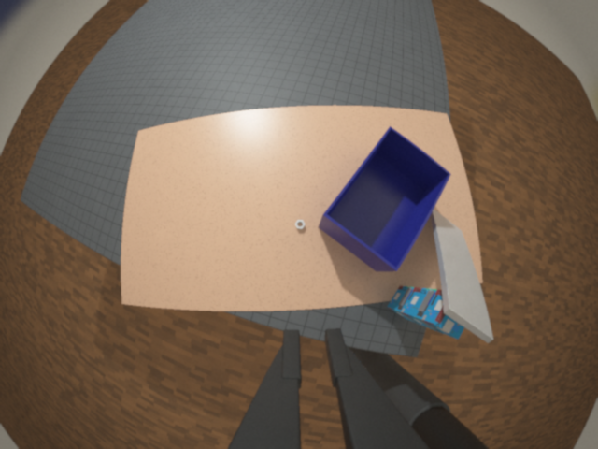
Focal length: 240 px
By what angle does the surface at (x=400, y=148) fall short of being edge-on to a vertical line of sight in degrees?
0°
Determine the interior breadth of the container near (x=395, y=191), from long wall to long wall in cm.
10.5 cm
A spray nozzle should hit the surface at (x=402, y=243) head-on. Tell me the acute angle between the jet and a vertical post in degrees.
90°
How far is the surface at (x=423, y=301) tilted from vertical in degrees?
0°
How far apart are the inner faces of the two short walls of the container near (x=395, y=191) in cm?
15.8 cm
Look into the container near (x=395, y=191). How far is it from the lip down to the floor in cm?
7.8 cm
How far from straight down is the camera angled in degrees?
11°
